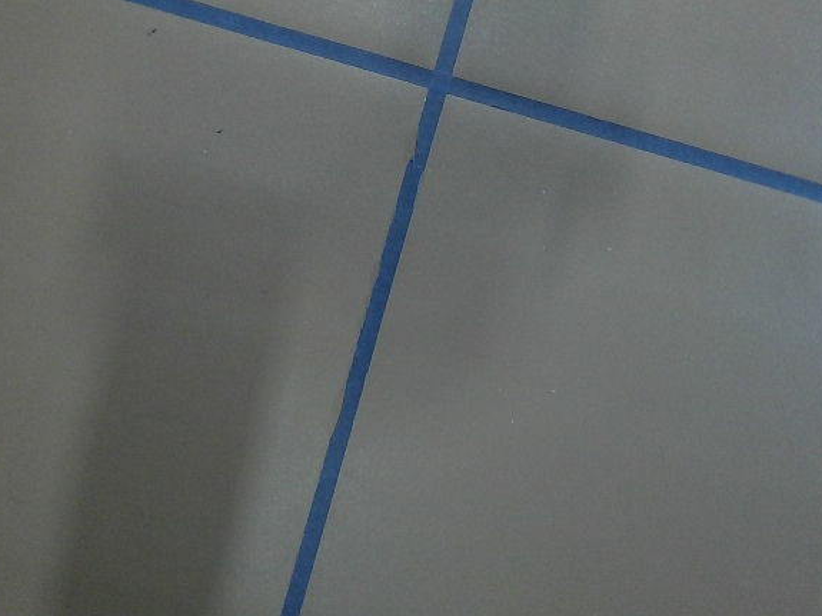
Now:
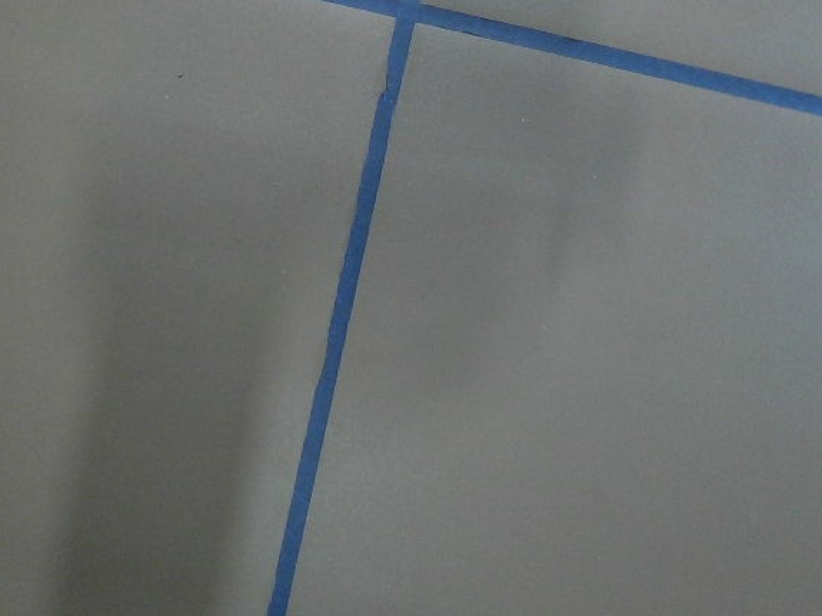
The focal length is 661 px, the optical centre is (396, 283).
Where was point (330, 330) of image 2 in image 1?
[348, 384]
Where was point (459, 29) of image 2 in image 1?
[488, 102]
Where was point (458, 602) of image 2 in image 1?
out of view
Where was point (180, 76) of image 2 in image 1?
[218, 131]
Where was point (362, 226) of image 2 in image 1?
[384, 285]
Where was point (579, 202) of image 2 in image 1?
[594, 273]
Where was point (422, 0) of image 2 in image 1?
[455, 73]
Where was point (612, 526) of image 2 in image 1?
[610, 589]
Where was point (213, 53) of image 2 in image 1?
[251, 111]
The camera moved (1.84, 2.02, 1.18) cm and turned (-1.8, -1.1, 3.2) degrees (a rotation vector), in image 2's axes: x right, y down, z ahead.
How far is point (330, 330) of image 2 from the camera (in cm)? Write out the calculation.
Same point in image 1: (348, 384)
Lens distortion: small
Corrected for the turn = (348, 384) rotated by (1.8, 1.1, -3.2) degrees = (366, 365)
Parallax in x = 366 - 330 = 36 px
Pixels from centre = 366 - 396 = -30 px
Depth = (focal length * move right - pixels from centre * move ahead) / parallax = (661 * 1.84 - (-30) * 1.18) / 36 = (1216.24 - (-35.4)) / 36 = 1251.64 / 36 = 34.8 cm
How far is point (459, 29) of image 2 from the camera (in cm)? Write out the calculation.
Same point in image 1: (488, 102)
Lens distortion: small
Corrected for the turn = (488, 102) rotated by (1.8, 1.1, -3.2) degrees = (491, 74)
Parallax in y = 74 - 29 = 45 px
Pixels from centre = 74 - 283 = -209 px
Depth = (focal length * move down - pixels from centre * move ahead) / parallax = (661 * 2.02 - (-209) * 1.18) / 45 = (1335.22 - (-246.62)) / 45 = 1581.84 / 45 = 35.2 cm
